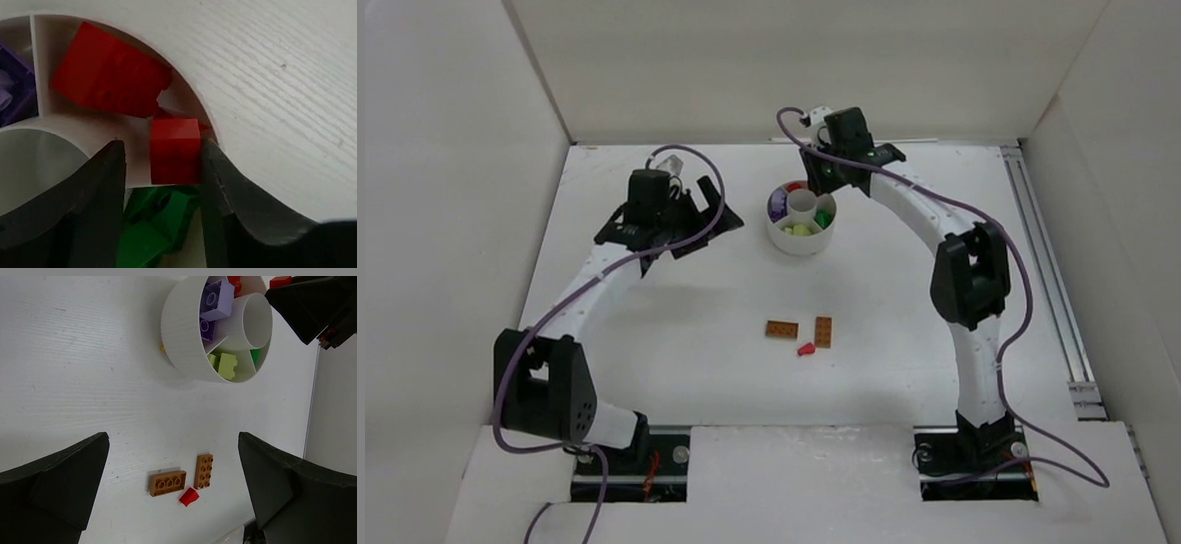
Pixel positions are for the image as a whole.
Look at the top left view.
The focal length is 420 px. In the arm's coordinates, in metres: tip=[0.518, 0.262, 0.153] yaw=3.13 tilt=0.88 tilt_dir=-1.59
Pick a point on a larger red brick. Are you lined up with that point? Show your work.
Larger red brick: at (109, 83)
Where the gripper would land, going straight down: (161, 148)
Error right in the image ≈ -0.022 m
Error up in the image ≈ 0.025 m
Image right, in the arm's axes = (cos(yaw), sin(yaw)) = (cos(3.13), sin(3.13)) = (-1.000, 0.012)
Image up, in the arm's axes = (-sin(yaw), cos(yaw)) = (-0.012, -1.000)
Move = error right * image right + error up * image up = -0.022 * (-1.000, 0.012) + 0.025 * (-0.012, -1.000) = (0.022, -0.025) m
New position = tip + move = (0.518, 0.262) + (0.022, -0.025) = (0.540, 0.237) m
Length of the move = sqrt(0.022^2 + (-0.025)^2) = 0.033 m
Lined up (within 0.02 m)? 0.033 >= 0.02, so no
